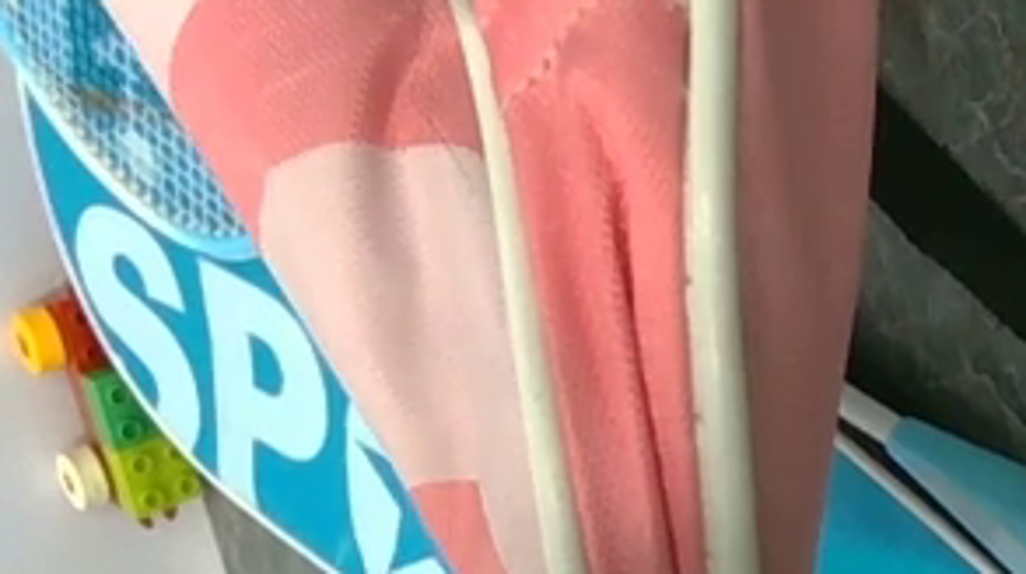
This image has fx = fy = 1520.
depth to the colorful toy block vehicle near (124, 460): 64.1 centimetres
